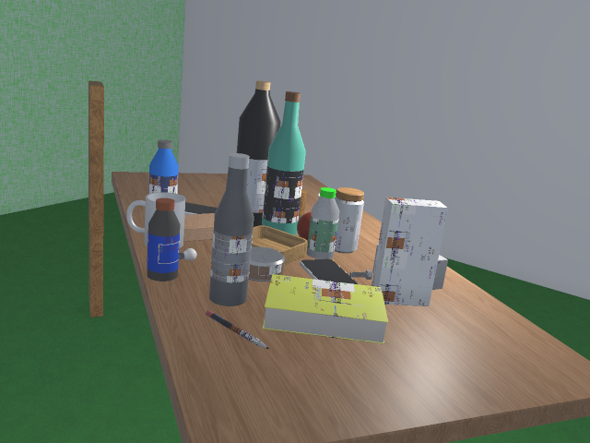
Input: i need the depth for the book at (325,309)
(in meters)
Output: 0.832m
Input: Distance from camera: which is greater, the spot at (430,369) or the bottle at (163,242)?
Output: The bottle at (163,242)
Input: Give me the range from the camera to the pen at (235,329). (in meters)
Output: 0.808m
